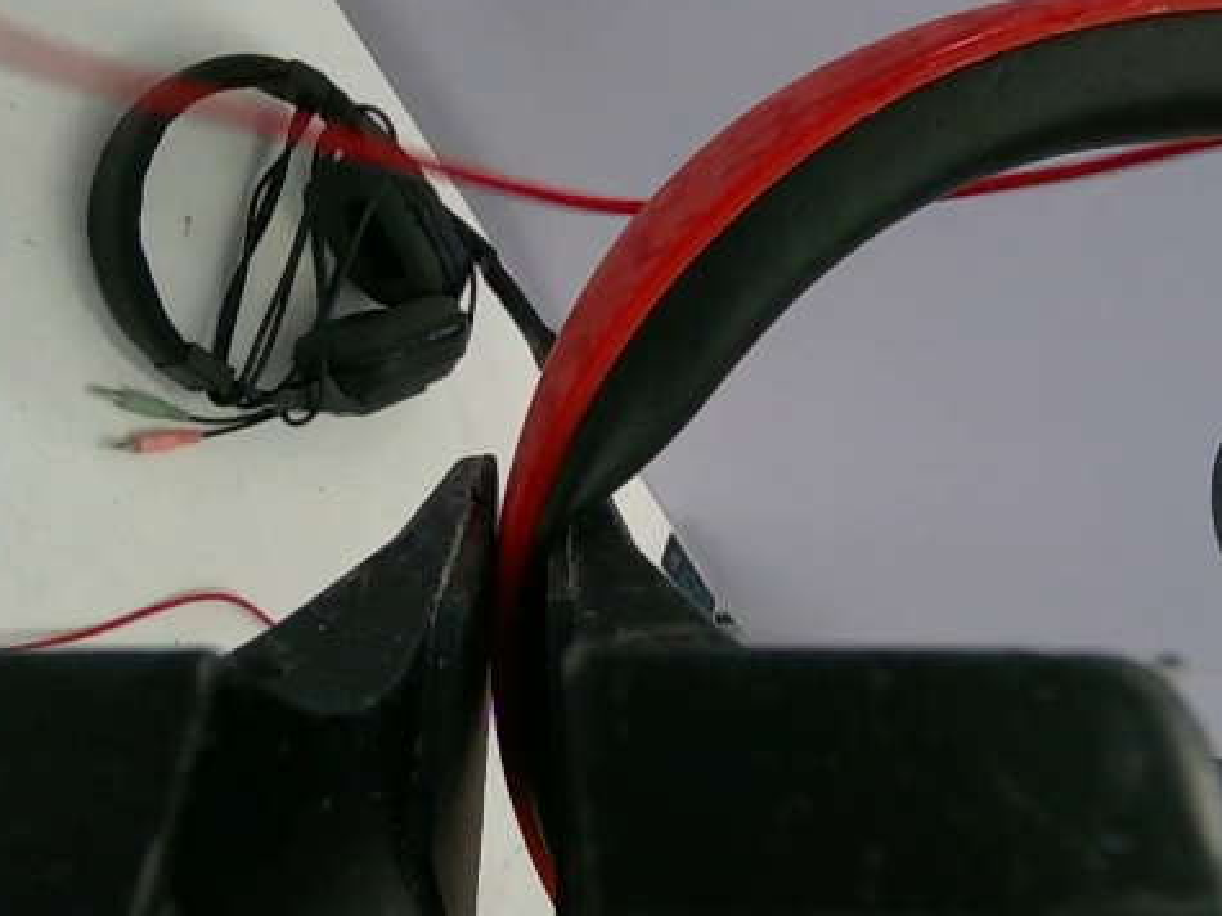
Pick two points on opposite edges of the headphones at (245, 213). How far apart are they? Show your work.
Physical span ~ 17.6 cm
Edge pixels: (147, 91), (395, 400)
Span in the image = sqrt((395 - 147)**2 + (400 - 91)**2) = 396 px
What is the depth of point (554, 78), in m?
0.564
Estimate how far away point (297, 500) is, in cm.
51.6
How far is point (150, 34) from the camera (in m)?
0.460
